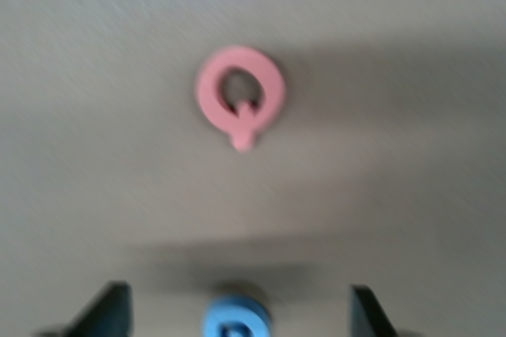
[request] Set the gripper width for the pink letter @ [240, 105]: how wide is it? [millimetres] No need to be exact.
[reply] 32
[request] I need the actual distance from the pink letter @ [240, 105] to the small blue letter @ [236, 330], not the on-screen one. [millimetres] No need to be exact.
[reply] 110
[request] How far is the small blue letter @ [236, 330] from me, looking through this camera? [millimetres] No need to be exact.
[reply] 181
